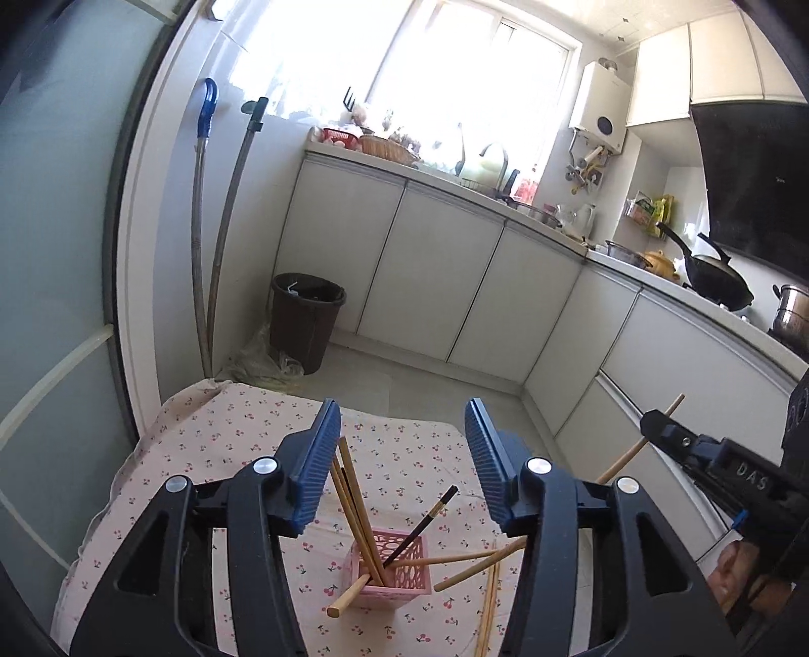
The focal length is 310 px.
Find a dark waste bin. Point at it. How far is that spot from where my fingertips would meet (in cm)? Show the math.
Where the fingertips would meet: at (404, 411), depth ≈ 13.1 cm
Dark waste bin: at (307, 302), depth ≈ 91.0 cm
Ahead = object depth - fingertip depth = 91.0 - 13.1 = 77.9 cm
Right of the fingertips ≈ -29.3 cm
Down from the fingertips ≈ -11.9 cm
Total distance = √(ahead² + right² + down²) = √(77.9² + (-29.3)² + (-11.9)²) = 84.1 cm
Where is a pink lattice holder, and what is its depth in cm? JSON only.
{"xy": [411, 580], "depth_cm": 25.1}
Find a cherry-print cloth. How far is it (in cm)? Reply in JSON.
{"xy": [212, 427], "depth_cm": 41.6}
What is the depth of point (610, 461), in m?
0.728
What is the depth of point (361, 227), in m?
1.095
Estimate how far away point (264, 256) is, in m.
1.004
